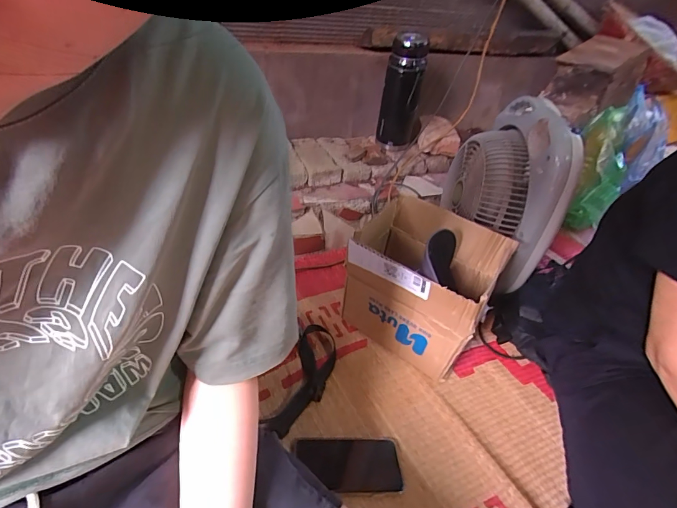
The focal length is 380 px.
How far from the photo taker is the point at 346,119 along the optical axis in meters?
1.129

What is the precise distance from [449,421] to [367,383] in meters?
0.146

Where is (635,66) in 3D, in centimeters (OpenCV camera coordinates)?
(78.8, -50.1, 107.7)

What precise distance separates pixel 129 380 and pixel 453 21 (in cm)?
124.6

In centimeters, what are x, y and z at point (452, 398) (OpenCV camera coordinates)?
(19.8, 25.5, 68.6)

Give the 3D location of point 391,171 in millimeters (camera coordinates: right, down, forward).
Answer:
(135, -215, 1005)

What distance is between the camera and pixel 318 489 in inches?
14.80

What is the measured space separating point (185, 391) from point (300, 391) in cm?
30.9

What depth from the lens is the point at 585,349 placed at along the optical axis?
0.656 m

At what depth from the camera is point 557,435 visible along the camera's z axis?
2.148 feet

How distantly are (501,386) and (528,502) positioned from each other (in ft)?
0.657

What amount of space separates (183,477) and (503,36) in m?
1.315

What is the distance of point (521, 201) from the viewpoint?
75.6 centimetres

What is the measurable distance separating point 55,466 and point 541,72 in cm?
149.7

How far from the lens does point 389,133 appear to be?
104.8 centimetres

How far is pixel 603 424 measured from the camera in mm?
568

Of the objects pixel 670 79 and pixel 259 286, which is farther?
pixel 670 79

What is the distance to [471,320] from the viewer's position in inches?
22.23

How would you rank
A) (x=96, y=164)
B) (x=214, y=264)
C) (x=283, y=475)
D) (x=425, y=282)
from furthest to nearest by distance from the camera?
1. (x=425, y=282)
2. (x=283, y=475)
3. (x=214, y=264)
4. (x=96, y=164)

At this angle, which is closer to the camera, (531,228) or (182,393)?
(182,393)

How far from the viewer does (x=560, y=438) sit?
2.123ft

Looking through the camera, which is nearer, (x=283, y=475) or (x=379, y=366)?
(x=283, y=475)

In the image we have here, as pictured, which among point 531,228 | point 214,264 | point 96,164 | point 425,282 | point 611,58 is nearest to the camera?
point 96,164
